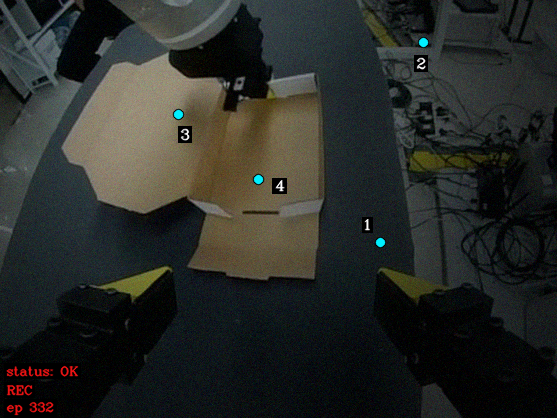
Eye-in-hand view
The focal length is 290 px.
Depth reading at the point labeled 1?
about 30.2 cm
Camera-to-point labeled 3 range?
about 33.1 cm
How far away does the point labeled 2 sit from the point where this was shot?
about 139.4 cm
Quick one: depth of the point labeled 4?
about 35.9 cm
